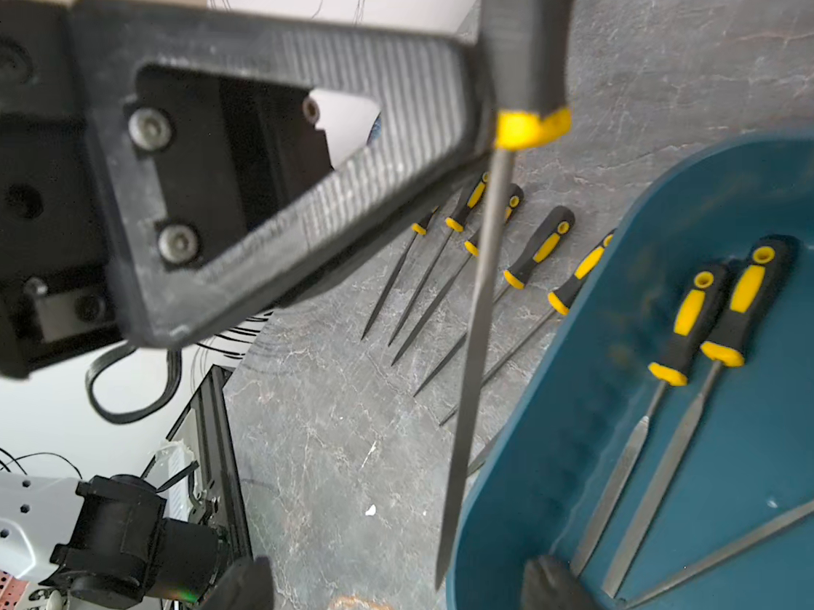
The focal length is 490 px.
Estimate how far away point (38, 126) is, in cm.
9.3
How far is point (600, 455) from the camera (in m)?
0.26
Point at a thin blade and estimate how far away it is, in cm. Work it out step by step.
Position in the image: (689, 424)
Endpoints: (606, 594), (718, 362)
Size in the image = √((718 − 606)² + (594 − 362)²) = 258 px
Real size ≈ 11.5 cm
Depth = focal length × real size / size in the image = 490 × 11.5 / 258 = 21.8 cm
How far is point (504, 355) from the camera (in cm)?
34.1
